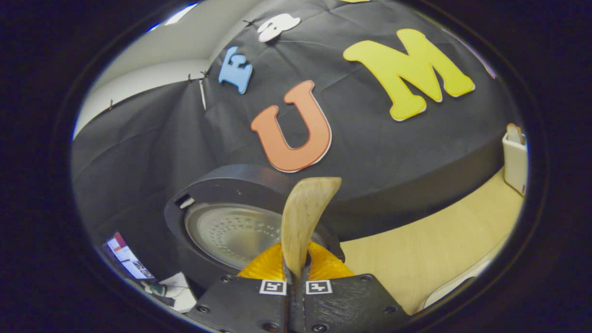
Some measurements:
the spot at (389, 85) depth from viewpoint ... 36.4 centimeters.
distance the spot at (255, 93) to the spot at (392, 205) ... 77.3 centimeters.
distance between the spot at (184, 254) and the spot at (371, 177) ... 93.2 centimeters.
